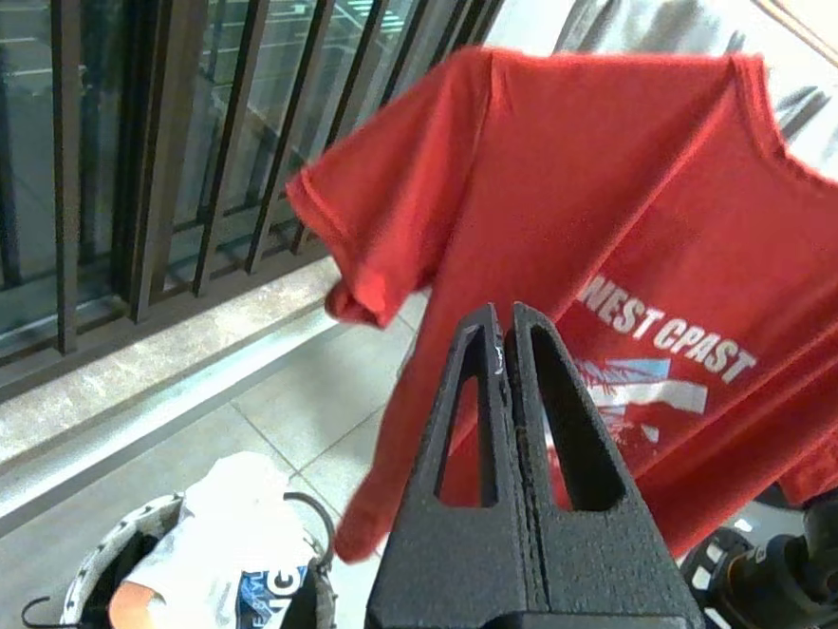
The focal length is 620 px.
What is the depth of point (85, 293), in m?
1.013
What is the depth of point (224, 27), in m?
0.855
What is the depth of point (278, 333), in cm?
139.9
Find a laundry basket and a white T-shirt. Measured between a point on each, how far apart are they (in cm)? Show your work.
Laundry basket: pixel (114, 555), depth: about 89.2 cm
White T-shirt: pixel (236, 560), depth: about 88.8 cm
Gap in the image plane: about 18.2 cm
Depth gap = 89.2 - 88.8 = 0.4 cm
Distance = sqrt(gap in the image plane^2 + depth gap^2) = sqrt(18.2^2 + 0.4^2) = 18.2 cm
